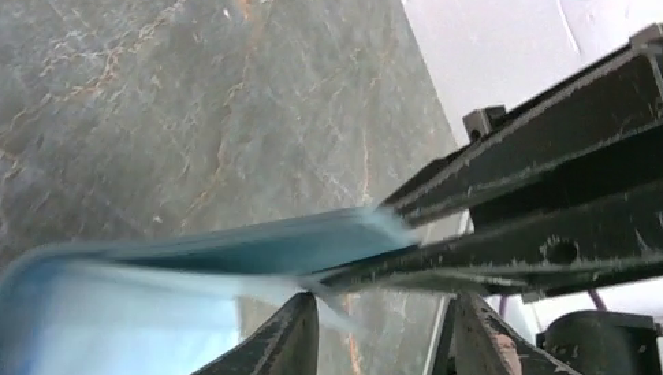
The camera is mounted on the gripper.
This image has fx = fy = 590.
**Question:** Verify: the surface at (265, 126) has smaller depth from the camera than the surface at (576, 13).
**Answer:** yep

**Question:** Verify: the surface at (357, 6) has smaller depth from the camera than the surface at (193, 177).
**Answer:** nope

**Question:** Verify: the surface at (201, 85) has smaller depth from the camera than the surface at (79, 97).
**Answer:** nope

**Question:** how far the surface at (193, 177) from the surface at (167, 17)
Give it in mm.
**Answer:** 70

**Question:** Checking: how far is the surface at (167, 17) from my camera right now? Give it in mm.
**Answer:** 267

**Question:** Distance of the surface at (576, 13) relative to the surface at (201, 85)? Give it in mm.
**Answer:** 412

